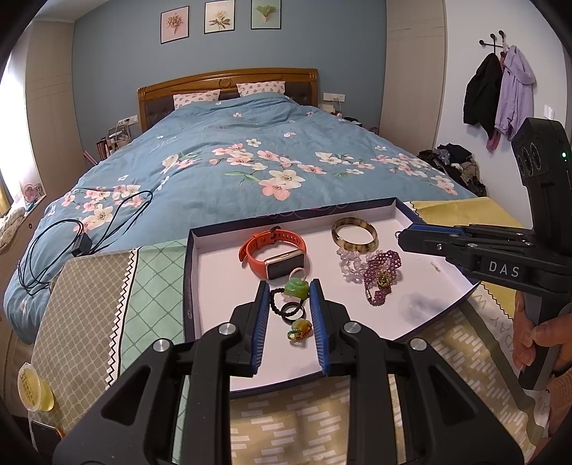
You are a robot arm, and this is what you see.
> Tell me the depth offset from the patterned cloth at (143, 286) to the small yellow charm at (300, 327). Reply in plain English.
-0.037 m.
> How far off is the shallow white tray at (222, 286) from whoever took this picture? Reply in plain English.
The depth is 0.214 m.
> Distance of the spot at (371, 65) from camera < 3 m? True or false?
true
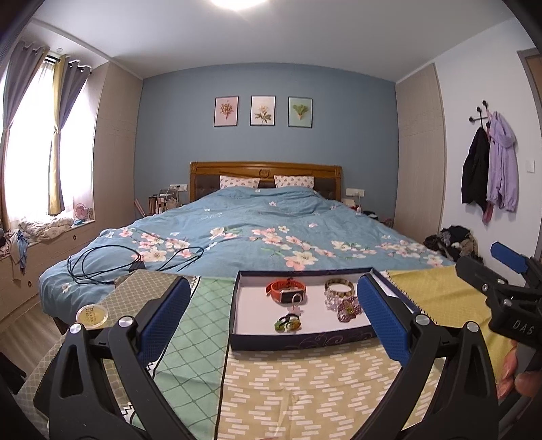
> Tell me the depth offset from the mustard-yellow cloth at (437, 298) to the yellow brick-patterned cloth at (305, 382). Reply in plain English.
-0.133 m.
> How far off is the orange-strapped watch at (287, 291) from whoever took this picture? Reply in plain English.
The depth is 0.342 m.
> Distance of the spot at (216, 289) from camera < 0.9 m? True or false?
true
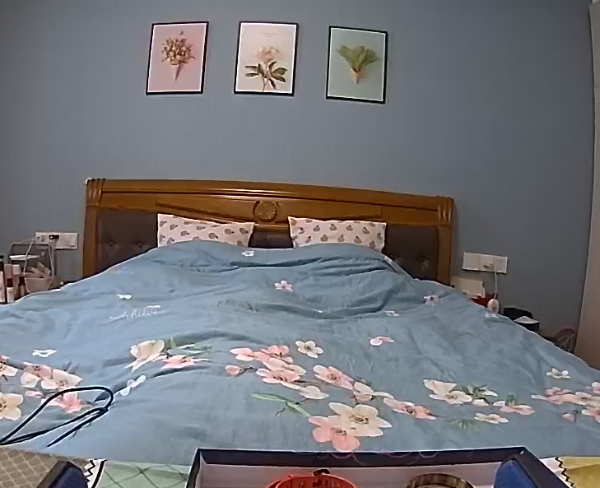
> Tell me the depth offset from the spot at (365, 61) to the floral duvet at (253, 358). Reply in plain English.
-1.598 m.
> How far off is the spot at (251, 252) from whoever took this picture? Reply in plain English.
The depth is 2.145 m.
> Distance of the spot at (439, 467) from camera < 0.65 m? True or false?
true
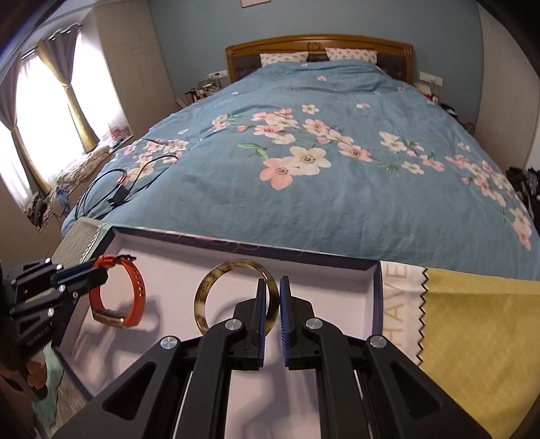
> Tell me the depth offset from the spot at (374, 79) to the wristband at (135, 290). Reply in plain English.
-0.863 m.
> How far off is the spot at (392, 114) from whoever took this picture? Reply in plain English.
The depth is 0.629 m.
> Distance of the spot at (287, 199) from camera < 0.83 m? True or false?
true
